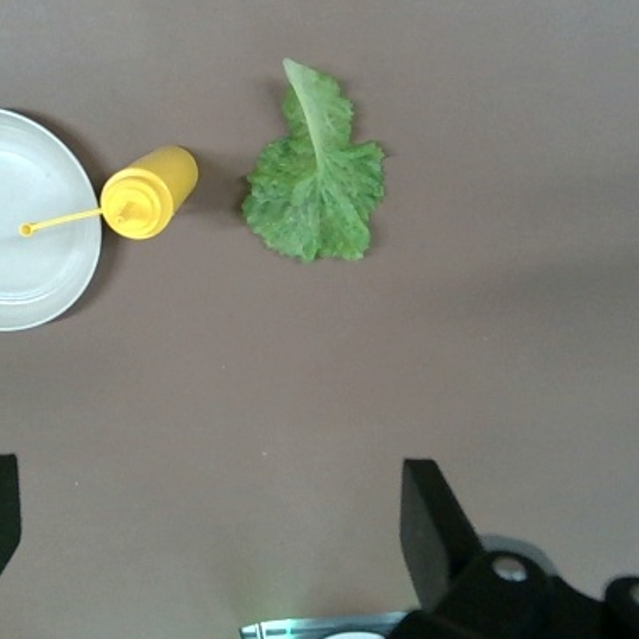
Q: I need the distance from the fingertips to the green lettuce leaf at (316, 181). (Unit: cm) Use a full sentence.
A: From the fingertips, the distance to the green lettuce leaf at (316, 181) comes to 39.1 cm.
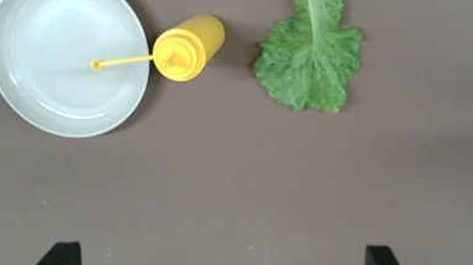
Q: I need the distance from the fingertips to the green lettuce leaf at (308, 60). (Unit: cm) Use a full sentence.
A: From the fingertips, the distance to the green lettuce leaf at (308, 60) comes to 39.4 cm.
